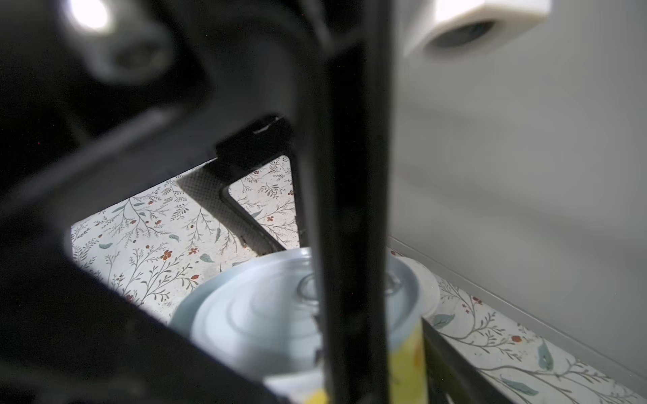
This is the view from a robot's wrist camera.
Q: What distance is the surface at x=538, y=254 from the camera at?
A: ~8.3 inches
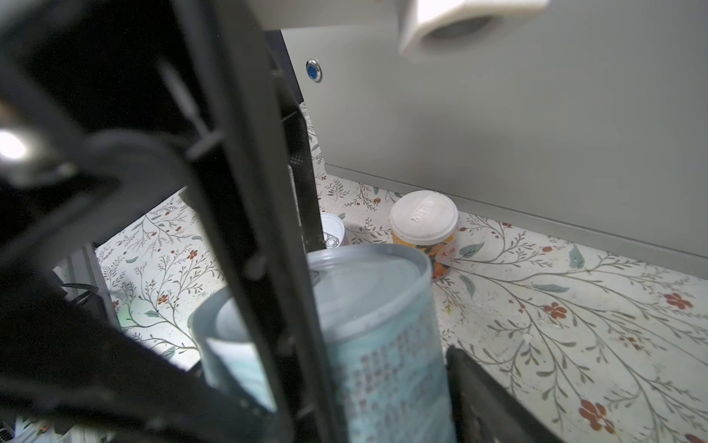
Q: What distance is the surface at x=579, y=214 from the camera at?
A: ~10.6 inches
